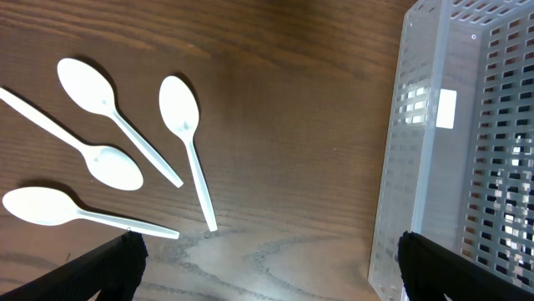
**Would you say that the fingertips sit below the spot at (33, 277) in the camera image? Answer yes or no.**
No

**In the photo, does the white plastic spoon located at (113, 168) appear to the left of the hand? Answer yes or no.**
Yes

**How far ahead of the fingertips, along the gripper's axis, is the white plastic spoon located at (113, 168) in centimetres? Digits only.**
17.5

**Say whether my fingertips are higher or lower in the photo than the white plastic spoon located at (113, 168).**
Lower

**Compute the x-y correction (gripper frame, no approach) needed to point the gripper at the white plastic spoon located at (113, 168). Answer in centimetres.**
16.2 to the left; 6.8 down

